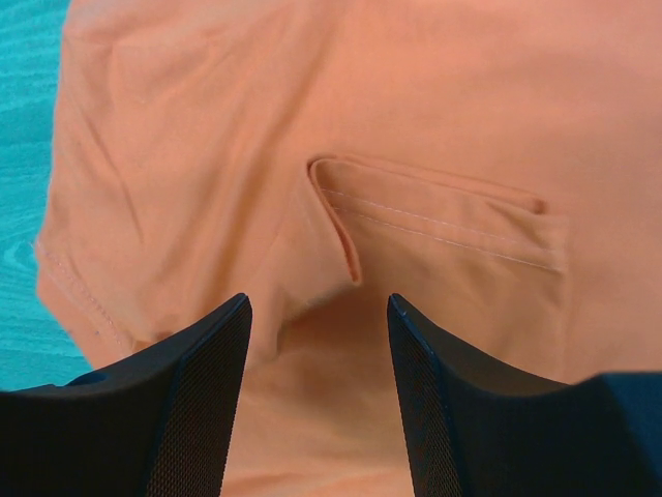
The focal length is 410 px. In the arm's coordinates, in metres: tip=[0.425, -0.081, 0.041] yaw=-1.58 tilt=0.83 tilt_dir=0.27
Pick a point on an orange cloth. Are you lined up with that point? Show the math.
Orange cloth: at (341, 224)
Going straight down, the gripper lands at: (334, 288)
Error right in the picture ~ 0.003 m
Error up in the picture ~ 0.026 m
Picture right, in the arm's axes = (cos(yaw), sin(yaw)) = (cos(-1.58), sin(-1.58)) = (-0.009, -1.000)
Picture up, in the arm's axes = (-sin(yaw), cos(yaw)) = (1.000, -0.009)
Move = error right * picture right + error up * picture up = 0.003 * (-0.009, -1.000) + 0.026 * (1.000, -0.009) = (0.026, -0.003) m
New position = tip + move = (0.425, -0.081) + (0.026, -0.003) = (0.451, -0.084) m
Length of the move = sqrt(0.026**2 + (-0.003)**2) = 0.026 m
Lined up (within 0.02 m)? 0.026 >= 0.02, so no
